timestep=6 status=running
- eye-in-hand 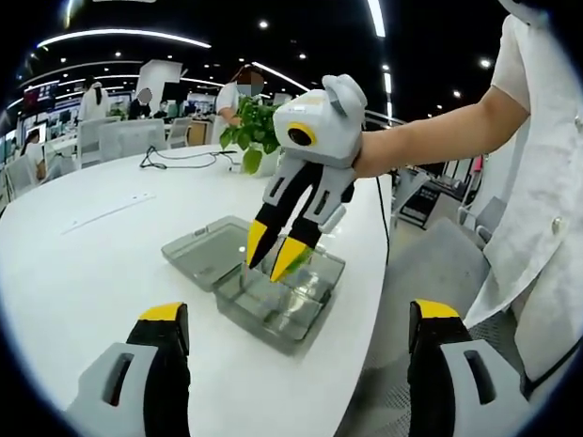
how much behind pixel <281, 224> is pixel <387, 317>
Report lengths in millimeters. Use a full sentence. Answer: The depth of pixel <387, 317> minus the depth of pixel <281, 224> comes out to 43 millimeters.
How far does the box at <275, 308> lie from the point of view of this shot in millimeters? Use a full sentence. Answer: From where the picture was taken, the box at <275, 308> is about 245 millimeters away.
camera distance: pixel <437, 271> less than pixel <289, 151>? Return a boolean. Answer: false
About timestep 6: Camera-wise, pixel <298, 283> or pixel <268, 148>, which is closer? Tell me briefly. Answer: Depth-wise, of pixel <298, 283> and pixel <268, 148>, the nearer is pixel <298, 283>.
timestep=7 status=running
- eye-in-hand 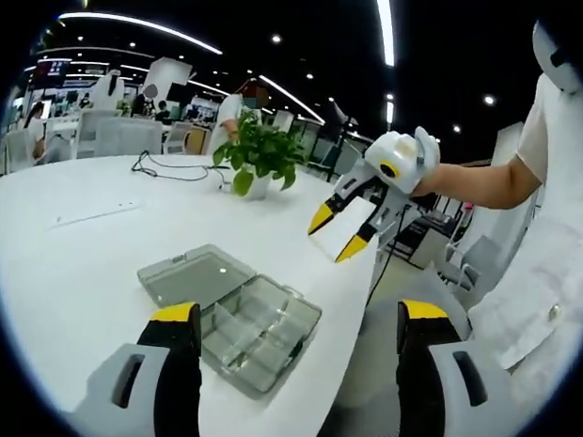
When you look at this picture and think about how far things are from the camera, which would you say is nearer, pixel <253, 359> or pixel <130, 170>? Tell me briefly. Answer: Depth-wise, of pixel <253, 359> and pixel <130, 170>, the nearer is pixel <253, 359>.
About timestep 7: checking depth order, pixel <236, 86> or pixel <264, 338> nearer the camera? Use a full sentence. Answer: Of the two, pixel <236, 86> and pixel <264, 338>, the one nearest the camera is pixel <264, 338>.
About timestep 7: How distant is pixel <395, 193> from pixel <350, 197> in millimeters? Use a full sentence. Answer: A string stretched from pixel <350, 197> to pixel <395, 193> would measure 64 millimeters.
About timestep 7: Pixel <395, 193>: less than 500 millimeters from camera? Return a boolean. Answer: true
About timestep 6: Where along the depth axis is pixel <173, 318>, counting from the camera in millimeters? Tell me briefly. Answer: The z-distance from the camera to pixel <173, 318> is 77 millimeters.
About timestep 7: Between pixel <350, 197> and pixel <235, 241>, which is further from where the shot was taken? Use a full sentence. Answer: Between pixel <235, 241> and pixel <350, 197>, the greater distance from the camera belongs to pixel <235, 241>.
